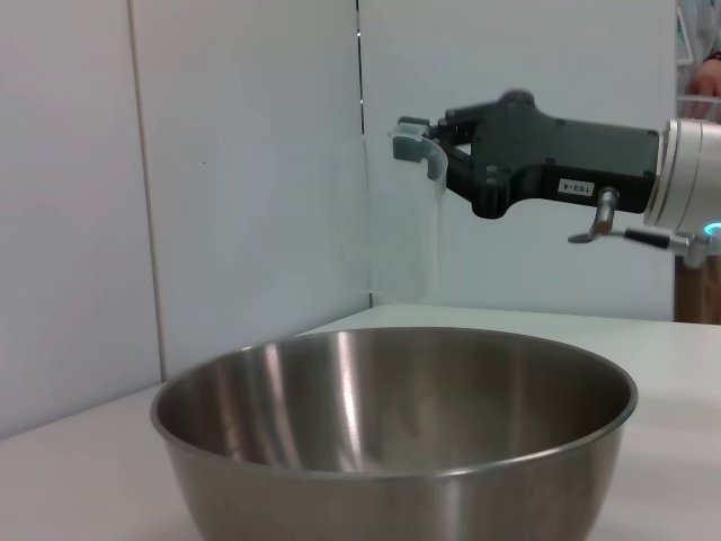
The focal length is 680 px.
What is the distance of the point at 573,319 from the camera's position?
32.95 inches

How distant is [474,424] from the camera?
407 millimetres

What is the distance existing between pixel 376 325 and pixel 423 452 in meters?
0.457

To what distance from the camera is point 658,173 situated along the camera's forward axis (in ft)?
1.246

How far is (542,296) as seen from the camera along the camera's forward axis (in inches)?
35.17

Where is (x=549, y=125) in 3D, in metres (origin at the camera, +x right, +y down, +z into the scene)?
(0.113, -0.085, 0.398)

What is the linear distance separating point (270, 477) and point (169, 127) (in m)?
0.484

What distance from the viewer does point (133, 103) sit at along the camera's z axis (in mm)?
613

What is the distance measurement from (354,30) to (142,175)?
16.40 inches

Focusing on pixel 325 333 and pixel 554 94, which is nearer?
pixel 325 333

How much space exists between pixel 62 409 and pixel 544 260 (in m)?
0.589

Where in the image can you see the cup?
[400,225]

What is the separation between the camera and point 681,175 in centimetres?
37.6

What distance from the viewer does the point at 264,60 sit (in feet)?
2.497

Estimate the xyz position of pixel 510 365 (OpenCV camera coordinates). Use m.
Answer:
(0.092, 0.054, 0.402)

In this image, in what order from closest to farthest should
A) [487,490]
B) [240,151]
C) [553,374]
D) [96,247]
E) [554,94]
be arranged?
[487,490] < [553,374] < [96,247] < [240,151] < [554,94]

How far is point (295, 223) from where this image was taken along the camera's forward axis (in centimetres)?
82.8

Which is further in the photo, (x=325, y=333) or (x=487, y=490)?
(x=325, y=333)
